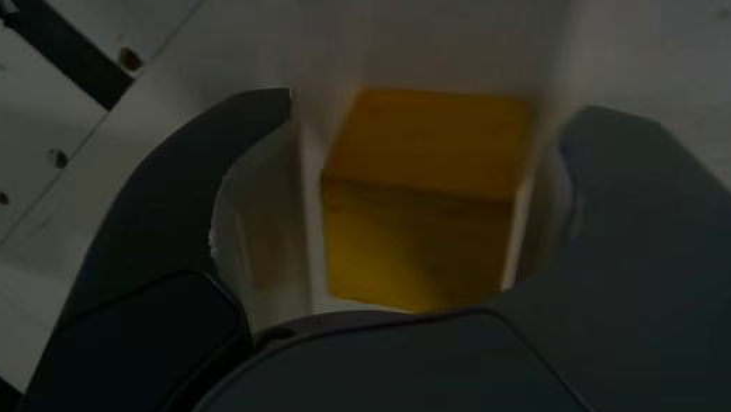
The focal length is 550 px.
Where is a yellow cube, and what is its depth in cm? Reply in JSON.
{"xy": [423, 166], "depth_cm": 11.4}
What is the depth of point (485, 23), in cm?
12.7
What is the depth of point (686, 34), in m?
0.115
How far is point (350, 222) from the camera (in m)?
0.116
